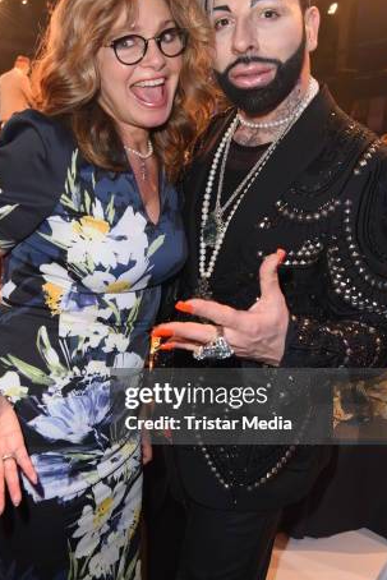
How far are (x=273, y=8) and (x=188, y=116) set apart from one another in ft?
1.23

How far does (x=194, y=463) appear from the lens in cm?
125

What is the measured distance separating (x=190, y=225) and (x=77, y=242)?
0.29 metres

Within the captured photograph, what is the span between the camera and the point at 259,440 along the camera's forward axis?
3.92ft

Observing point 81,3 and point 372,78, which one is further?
point 372,78

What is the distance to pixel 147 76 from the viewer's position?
1.26 meters

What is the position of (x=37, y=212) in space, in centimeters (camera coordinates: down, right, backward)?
(-15, -31, -114)

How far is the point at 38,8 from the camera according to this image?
13662 millimetres

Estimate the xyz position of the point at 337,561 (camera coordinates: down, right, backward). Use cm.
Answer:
(75, 40, -166)

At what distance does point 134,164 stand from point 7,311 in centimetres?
44

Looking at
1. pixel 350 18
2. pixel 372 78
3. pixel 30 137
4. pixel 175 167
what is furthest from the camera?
pixel 372 78

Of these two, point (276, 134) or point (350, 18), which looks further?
point (350, 18)

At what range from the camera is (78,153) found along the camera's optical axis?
1178 mm

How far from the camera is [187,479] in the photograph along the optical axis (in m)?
1.26

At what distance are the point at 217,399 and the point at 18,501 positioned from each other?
17.4 inches

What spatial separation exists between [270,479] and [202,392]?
22 centimetres

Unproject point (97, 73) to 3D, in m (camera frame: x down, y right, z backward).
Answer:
(-0.48, -0.21, -1.27)

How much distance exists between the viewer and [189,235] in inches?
52.6

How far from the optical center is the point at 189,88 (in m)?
1.48

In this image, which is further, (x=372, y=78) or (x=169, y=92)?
(x=372, y=78)

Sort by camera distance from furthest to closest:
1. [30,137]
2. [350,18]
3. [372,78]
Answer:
[372,78], [350,18], [30,137]

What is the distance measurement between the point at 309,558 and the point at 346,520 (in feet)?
0.52

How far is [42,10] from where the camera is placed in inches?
528
